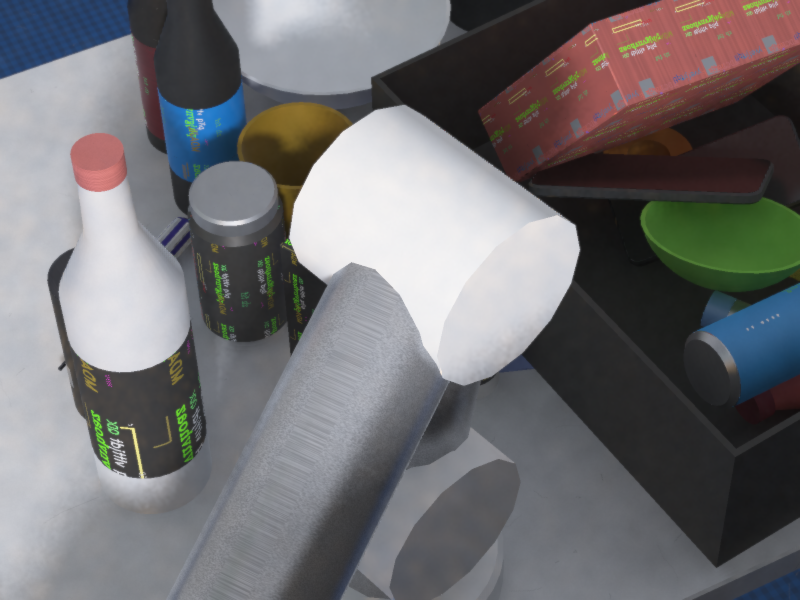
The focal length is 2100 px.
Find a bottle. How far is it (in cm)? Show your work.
Position in the image: (132, 344)
Endpoints: (67, 332), (189, 313)
Size in pixels = √((189 − 67)² + (332 − 313)²) = 123 px
Physical size ≈ 7.4 cm
Depth = focal length × physical size / size in pixels = 2100 × 7.4 / 123 = 126.3 cm
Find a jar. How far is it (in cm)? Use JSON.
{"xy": [238, 250], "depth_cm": 139.7}
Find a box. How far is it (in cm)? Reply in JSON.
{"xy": [640, 78], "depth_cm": 135.5}
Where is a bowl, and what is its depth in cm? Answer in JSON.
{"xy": [725, 242], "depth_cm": 144.4}
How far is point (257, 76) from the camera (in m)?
1.635
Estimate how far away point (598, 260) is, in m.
1.514
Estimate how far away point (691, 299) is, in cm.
148.8
